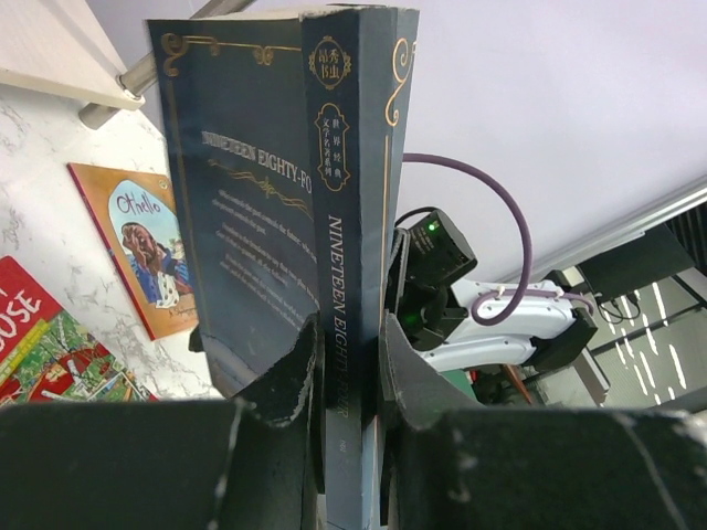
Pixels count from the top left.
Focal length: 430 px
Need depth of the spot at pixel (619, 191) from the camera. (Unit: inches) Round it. 31 in, roughly.
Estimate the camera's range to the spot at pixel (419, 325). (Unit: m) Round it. About 0.42 m.
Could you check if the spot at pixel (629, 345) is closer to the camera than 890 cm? yes
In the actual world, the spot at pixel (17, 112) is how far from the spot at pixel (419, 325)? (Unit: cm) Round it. Straight line: 43 cm.
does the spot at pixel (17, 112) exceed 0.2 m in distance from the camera yes
